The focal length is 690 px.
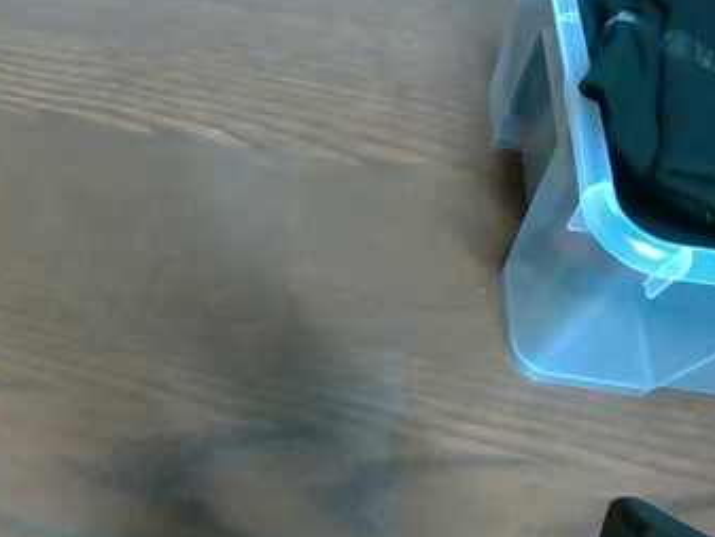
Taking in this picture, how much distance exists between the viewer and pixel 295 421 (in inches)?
13.46

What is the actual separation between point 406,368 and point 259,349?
0.256 ft

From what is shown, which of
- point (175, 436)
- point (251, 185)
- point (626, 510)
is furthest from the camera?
point (251, 185)

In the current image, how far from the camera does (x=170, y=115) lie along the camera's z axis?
443mm

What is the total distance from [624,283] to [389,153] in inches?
7.71

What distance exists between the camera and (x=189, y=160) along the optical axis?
0.425 m

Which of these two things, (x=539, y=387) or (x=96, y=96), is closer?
(x=539, y=387)

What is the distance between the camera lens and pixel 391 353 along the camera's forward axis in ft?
1.229

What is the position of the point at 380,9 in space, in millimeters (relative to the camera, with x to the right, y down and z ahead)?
(15, -198, 543)

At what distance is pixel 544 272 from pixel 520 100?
140mm

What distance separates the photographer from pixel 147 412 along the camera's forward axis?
328 millimetres

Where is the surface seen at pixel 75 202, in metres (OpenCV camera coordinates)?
(-0.167, -0.039, 0.389)

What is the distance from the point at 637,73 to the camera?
312 millimetres

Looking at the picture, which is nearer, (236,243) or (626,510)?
(626,510)

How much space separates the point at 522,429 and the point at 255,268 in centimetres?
16.5

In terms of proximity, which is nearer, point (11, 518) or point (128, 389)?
point (11, 518)

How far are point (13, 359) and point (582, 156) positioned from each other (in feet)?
0.918

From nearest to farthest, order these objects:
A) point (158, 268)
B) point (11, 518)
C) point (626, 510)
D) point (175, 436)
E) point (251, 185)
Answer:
point (626, 510)
point (11, 518)
point (175, 436)
point (158, 268)
point (251, 185)

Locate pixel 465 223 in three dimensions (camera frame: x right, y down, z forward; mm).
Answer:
(64, -27, 437)

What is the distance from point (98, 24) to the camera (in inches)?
18.90

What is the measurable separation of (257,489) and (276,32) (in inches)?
13.22

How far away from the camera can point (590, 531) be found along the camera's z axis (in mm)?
342

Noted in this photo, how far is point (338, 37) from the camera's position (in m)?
0.517
